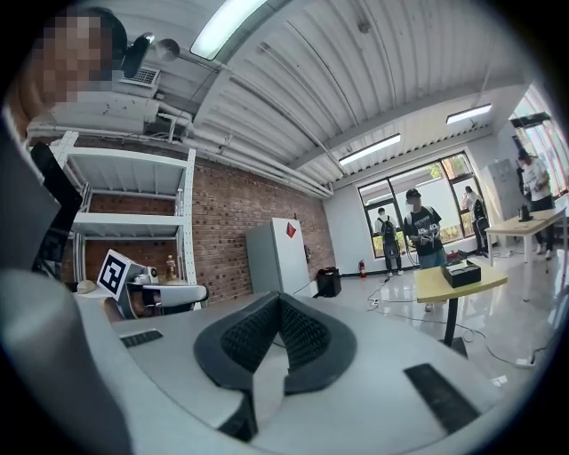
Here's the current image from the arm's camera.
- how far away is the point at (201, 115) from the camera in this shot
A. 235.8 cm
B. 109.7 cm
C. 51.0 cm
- B
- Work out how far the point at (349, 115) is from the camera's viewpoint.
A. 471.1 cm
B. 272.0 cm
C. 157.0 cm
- C
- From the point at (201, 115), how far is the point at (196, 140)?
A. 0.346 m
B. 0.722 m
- A
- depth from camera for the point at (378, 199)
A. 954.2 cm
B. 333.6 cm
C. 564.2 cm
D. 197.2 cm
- B
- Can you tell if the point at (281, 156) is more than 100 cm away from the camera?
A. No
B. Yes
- B
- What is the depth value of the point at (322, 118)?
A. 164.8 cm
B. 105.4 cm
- A
